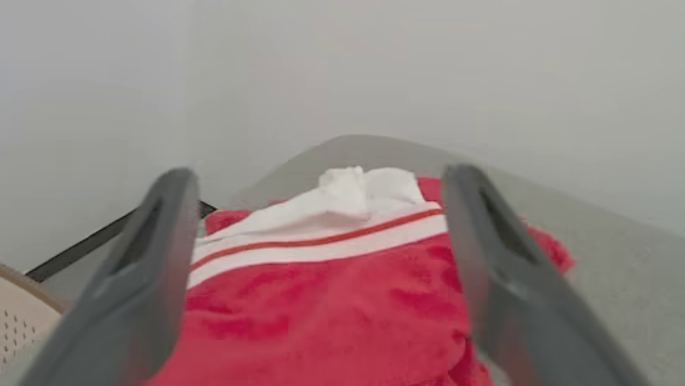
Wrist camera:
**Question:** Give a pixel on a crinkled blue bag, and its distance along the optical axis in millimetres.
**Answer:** This photo doesn't show any crinkled blue bag.

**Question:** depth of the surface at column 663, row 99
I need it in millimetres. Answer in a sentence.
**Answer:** The depth is 567 mm.

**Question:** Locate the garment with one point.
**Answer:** column 317, row 336

